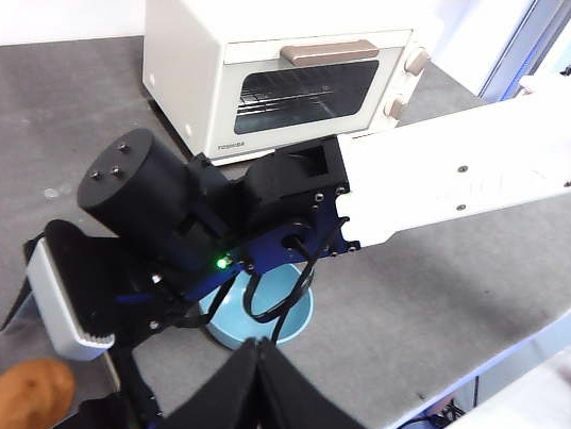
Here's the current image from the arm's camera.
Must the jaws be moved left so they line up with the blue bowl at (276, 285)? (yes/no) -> no
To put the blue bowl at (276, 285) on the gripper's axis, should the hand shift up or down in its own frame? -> down
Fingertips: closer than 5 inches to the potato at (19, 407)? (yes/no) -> no
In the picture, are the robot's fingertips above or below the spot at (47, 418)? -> above
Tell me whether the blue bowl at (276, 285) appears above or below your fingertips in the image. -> above
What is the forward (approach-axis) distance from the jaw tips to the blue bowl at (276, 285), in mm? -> roughly 382 millimeters
